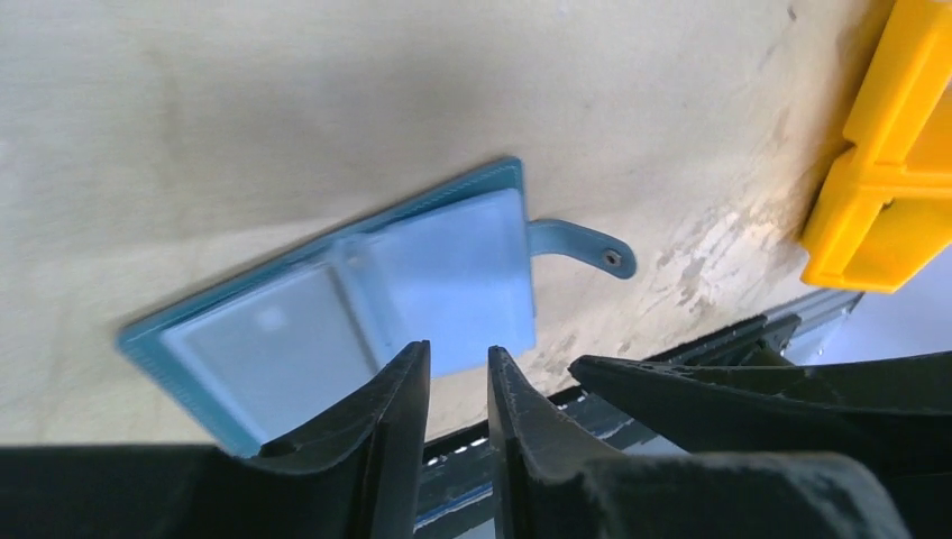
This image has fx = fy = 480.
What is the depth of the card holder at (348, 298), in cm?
19.9
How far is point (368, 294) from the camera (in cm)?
19.0
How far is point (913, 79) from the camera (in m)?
0.273
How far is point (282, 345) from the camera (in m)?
0.183
